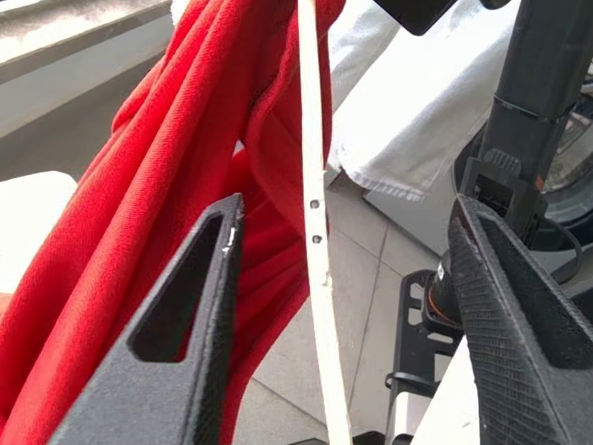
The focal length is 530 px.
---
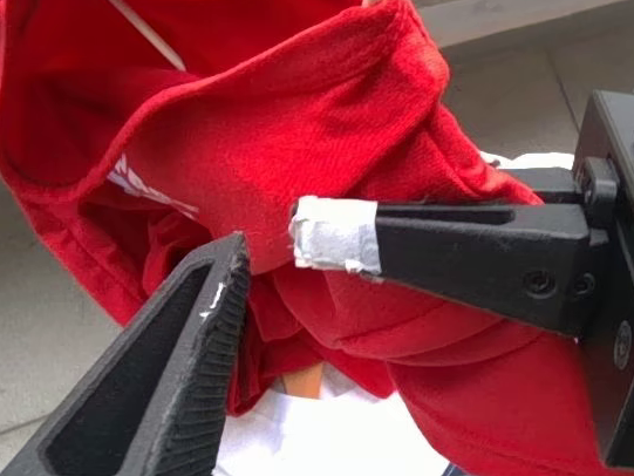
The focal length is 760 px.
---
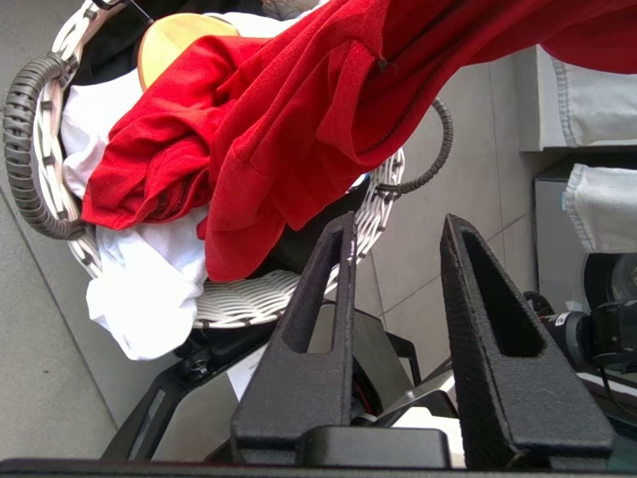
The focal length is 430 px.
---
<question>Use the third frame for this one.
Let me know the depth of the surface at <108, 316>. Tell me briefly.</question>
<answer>The surface at <108, 316> sits about 14.7 inches away.</answer>
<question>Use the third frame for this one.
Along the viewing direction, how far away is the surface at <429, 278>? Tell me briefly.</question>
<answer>47.2 inches, roughly.</answer>
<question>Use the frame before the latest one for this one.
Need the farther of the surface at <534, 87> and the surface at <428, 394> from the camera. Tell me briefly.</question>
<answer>The surface at <534, 87> lies farther out.</answer>
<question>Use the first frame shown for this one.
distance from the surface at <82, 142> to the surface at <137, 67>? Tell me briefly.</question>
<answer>Straight line: 10.1 inches.</answer>
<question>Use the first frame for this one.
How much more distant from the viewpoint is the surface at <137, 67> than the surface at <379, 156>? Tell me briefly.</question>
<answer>My estimate is 21.4 inches.</answer>
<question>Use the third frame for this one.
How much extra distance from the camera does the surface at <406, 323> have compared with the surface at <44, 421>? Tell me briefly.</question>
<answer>The surface at <406, 323> is 19.3 inches farther back.</answer>
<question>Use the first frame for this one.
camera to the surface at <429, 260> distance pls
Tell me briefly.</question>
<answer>About 65.2 inches from the camera.</answer>
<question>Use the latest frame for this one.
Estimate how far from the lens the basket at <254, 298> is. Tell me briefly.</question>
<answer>It's roughly 19.8 inches from the lens.</answer>
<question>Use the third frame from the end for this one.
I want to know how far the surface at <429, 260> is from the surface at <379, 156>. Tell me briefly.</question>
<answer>Close to 37.7 inches.</answer>
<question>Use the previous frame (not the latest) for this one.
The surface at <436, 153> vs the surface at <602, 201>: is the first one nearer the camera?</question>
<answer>nope</answer>
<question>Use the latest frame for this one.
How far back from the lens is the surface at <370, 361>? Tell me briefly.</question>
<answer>Close to 27.5 inches.</answer>
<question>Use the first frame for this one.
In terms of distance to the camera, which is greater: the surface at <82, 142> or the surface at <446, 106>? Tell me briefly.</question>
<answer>The more distant is the surface at <82, 142>.</answer>
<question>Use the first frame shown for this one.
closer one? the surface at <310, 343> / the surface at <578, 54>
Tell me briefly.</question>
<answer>The surface at <578, 54> is nearer.</answer>
